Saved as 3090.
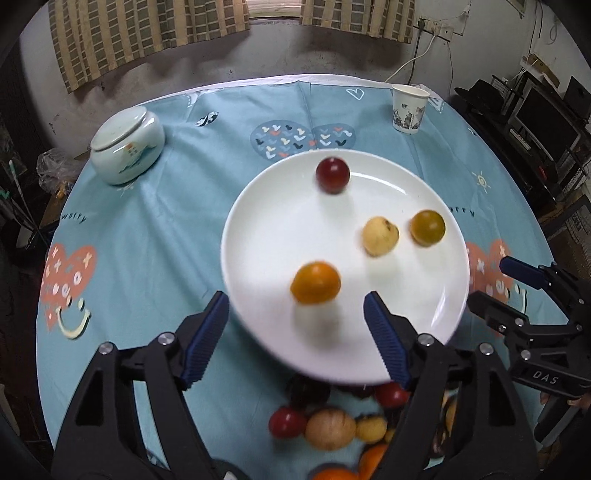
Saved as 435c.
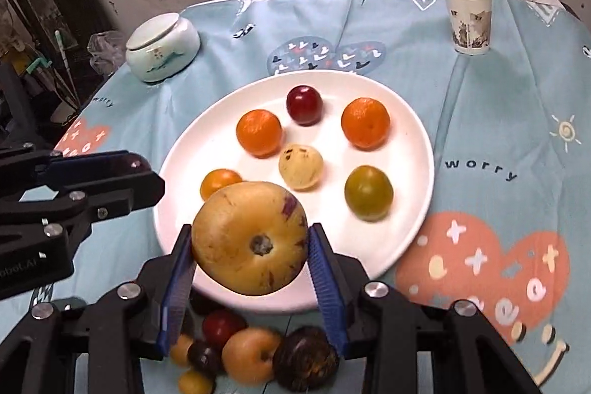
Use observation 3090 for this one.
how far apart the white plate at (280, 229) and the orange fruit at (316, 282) The distance is about 82mm.
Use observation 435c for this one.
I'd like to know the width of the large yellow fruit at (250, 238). 42mm wide.
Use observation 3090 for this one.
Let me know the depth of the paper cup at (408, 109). The depth is 315mm.
